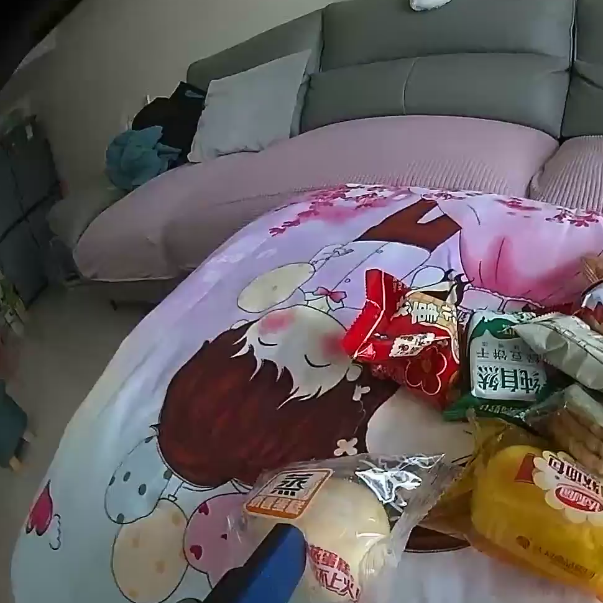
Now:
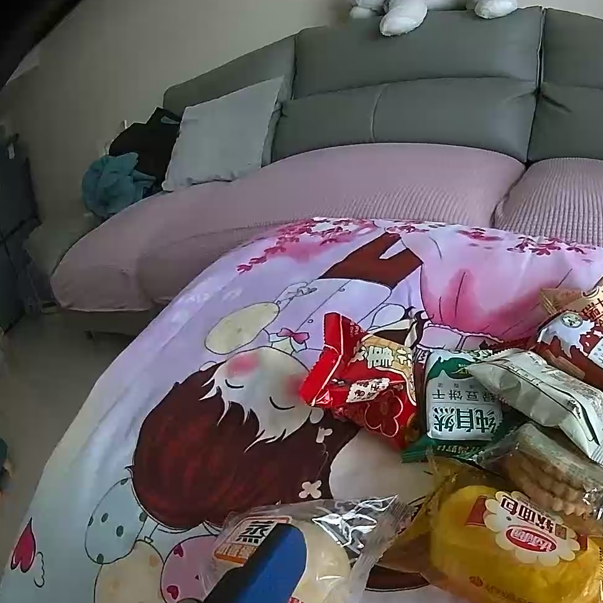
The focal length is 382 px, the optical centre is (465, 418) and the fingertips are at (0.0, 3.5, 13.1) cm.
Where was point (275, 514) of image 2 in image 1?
[312, 468]
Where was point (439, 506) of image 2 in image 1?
[485, 464]
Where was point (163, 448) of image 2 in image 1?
[191, 406]
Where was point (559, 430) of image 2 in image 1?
out of view
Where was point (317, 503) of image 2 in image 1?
[359, 458]
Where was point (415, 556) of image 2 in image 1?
[456, 516]
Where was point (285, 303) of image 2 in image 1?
[320, 263]
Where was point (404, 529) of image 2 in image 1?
[447, 488]
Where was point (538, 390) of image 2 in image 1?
[585, 352]
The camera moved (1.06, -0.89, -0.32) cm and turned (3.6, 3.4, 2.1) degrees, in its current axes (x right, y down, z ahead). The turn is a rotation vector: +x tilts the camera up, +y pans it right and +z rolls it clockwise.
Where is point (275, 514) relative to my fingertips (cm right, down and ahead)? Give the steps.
In image 1: (312, 468)
Lens distortion: too large to triangulate
Depth by eye ~ 13.5 cm
Right of the camera ~ -7.6 cm
Down from the camera ~ 3.8 cm
Offset = (right, down, depth) - fingertips = (-7.6, 3.8, 13.5) - (0.0, 3.5, 13.1) = (-7.6, 0.3, 0.4) cm
Would the fingertips close on that exact spot? no
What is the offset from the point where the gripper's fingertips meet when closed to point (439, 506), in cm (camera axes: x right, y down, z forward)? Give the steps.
In image 1: (485, 464)
Lens distortion: small
Without the rotation = (485, 464) rotated by (-3.6, -3.4, -2.1) degrees = (465, 488)
Parallax in x = 465 - 439 = 26 px
Pixels from centre = 465 - 465 = 0 px
Depth = (focal length * move right - pixels from centre * move ahead) / parallax = (382 * 1.06 - 0 * (-0.32)) / 26 = (404.92 - 0) / 26 = 404.92 / 26 = 15.6 cm
Right of the camera = (x - centre x) * depth / focal length = (439 - 465) * 15.6 / 382 = -1.1 cm
Down from the camera = (y - centre y) * depth / focal length = (506 - 418) * 15.6 / 382 = 3.6 cm
Offset = (right, down, depth) - fingertips = (-1.1, 3.6, 15.6) - (0.0, 3.5, 13.1) = (-1.1, 0.1, 2.5) cm
Would the fingertips close on that exact spot? no
